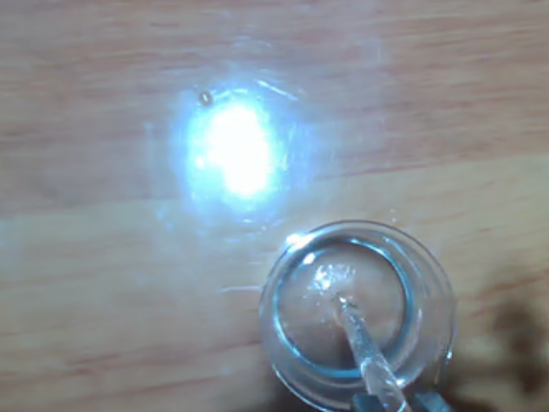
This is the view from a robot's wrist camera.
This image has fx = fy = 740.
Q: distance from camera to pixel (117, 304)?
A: 400 mm
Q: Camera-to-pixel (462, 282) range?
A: 404 mm
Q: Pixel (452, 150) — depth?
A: 407 mm
